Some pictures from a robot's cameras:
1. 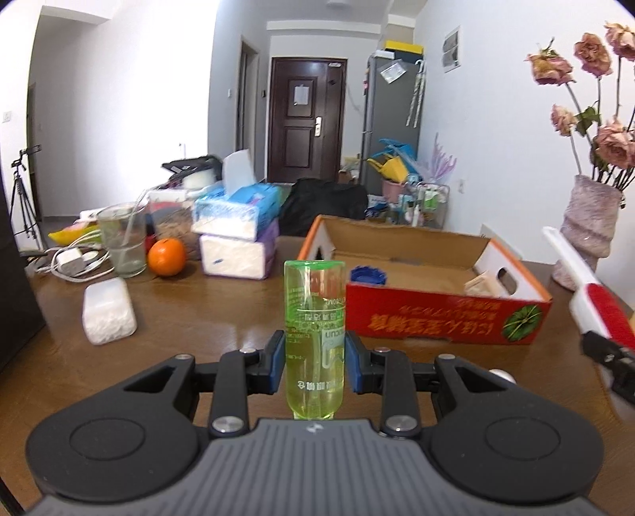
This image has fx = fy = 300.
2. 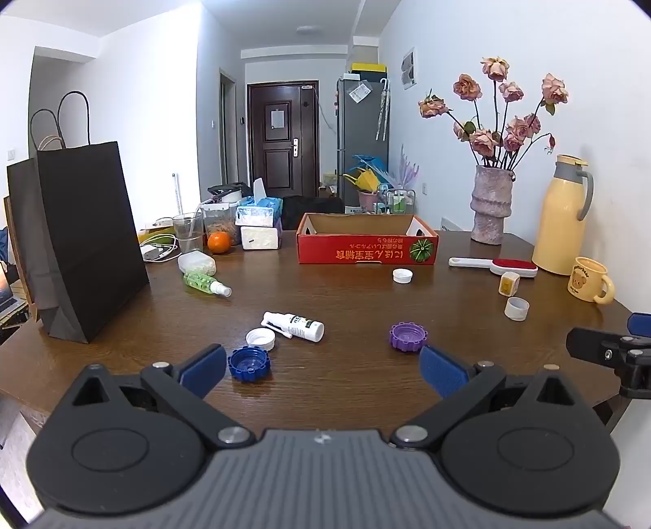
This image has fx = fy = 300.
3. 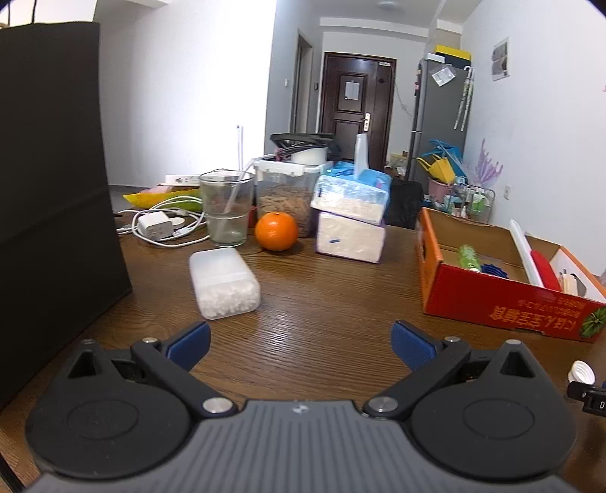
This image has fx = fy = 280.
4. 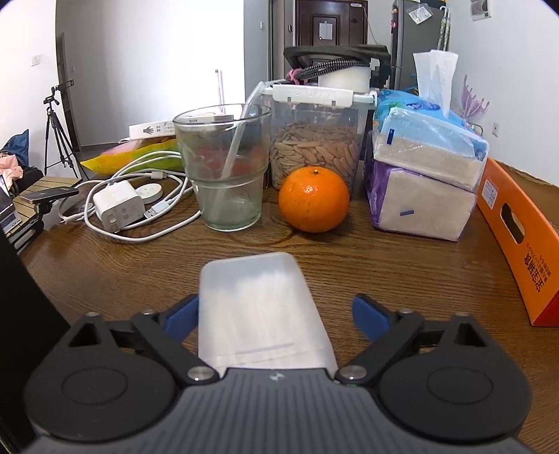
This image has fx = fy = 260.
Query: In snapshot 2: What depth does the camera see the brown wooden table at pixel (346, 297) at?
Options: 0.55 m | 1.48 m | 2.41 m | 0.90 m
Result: 0.55 m
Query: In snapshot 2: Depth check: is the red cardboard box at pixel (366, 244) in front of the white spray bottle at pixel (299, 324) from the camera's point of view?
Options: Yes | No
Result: No
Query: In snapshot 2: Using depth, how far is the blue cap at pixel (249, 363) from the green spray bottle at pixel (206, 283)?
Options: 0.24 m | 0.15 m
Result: 0.24 m
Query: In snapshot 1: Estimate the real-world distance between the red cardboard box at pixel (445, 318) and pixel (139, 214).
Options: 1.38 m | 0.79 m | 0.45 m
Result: 0.45 m
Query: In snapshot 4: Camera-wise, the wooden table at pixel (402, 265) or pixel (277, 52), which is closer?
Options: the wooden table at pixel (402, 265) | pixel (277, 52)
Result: the wooden table at pixel (402, 265)
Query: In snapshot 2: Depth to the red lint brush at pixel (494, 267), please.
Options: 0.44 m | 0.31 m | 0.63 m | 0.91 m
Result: 0.63 m
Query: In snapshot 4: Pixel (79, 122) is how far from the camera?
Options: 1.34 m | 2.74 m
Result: 2.74 m
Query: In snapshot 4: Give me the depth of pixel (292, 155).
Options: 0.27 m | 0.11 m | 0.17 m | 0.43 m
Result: 0.27 m
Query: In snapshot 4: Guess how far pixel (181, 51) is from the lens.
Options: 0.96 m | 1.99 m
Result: 1.99 m
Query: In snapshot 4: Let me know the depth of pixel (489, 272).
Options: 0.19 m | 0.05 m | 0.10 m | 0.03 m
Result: 0.19 m
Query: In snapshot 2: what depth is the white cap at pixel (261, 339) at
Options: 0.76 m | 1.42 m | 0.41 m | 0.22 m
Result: 0.41 m
